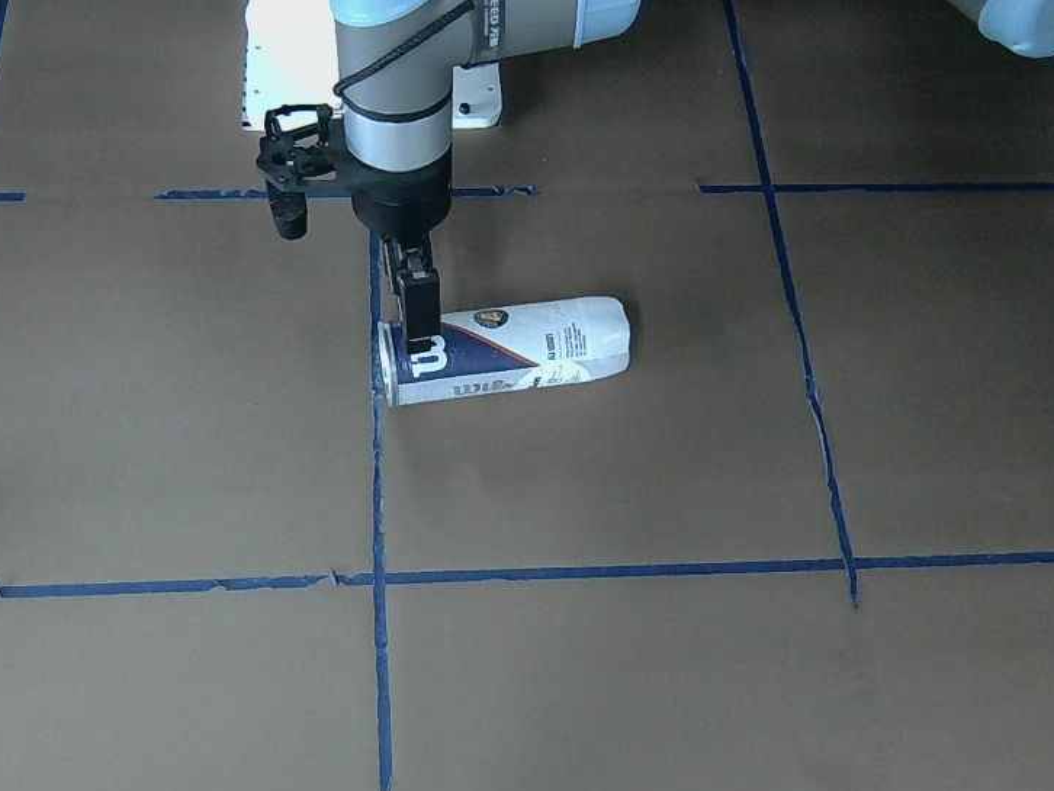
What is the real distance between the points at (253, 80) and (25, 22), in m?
0.263
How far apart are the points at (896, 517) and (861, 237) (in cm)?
30.1
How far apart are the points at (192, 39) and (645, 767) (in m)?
0.858
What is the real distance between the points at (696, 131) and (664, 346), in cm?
27.1
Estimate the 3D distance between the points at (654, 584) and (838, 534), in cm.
17.3
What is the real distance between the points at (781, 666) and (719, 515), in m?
0.136
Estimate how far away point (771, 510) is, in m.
0.877
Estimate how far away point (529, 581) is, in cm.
83.9
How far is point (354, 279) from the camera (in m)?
0.955
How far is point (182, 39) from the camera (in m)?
1.065
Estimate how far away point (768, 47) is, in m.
1.096
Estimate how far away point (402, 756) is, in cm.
77.7
